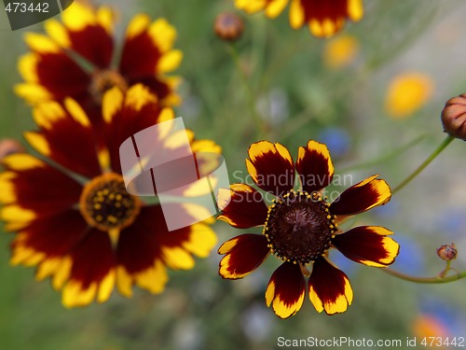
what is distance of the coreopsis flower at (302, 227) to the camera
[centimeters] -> 12.5 cm
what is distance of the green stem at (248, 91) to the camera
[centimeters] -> 15.2 cm
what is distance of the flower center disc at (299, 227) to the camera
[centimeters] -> 12.5 cm
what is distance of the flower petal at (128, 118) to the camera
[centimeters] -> 14.4 cm
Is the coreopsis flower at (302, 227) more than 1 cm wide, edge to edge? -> yes
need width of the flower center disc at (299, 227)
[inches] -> 0.4 in
